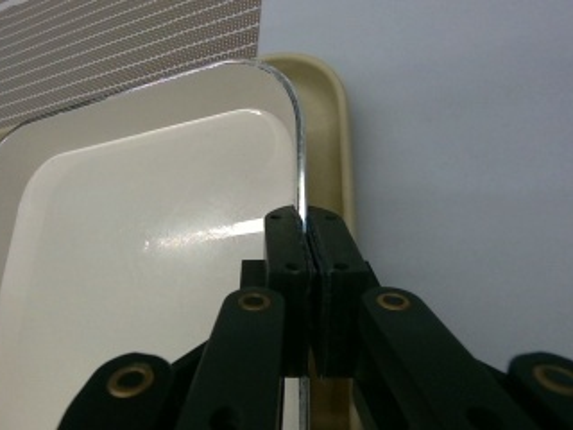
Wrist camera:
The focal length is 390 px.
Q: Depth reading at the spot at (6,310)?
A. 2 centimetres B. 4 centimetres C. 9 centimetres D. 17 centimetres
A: D.
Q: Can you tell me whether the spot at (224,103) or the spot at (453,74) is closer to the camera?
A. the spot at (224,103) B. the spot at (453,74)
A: B.
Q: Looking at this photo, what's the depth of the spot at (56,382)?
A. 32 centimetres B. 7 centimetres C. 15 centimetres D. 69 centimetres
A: C.
